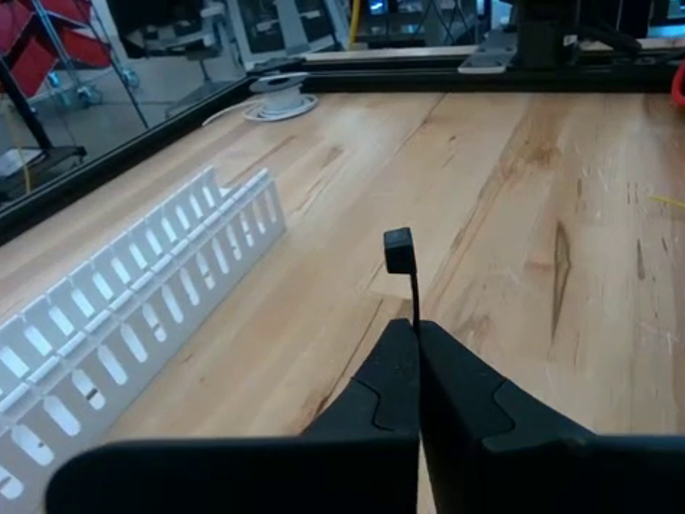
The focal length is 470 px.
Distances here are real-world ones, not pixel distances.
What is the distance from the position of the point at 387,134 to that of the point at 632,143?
0.681ft

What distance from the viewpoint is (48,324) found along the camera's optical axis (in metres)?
0.25

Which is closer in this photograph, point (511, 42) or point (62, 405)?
point (62, 405)

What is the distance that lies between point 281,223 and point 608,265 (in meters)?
0.21

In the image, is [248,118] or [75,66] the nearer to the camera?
[248,118]

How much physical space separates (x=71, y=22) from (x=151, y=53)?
3.535 ft

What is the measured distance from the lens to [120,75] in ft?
11.27

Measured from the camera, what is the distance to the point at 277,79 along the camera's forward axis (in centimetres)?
55.2

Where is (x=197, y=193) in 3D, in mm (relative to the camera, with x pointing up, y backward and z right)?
(44, -328, -99)

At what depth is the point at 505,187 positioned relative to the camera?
0.33 m

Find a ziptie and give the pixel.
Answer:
(400, 252)

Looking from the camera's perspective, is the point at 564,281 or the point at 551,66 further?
the point at 551,66

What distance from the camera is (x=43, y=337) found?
0.25 m

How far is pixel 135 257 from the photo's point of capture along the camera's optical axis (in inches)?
11.46

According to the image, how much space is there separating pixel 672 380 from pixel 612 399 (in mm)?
28

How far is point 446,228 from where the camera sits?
30.2 centimetres

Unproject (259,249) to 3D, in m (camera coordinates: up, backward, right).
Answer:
(0.005, -0.314, -0.054)

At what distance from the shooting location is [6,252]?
0.39m
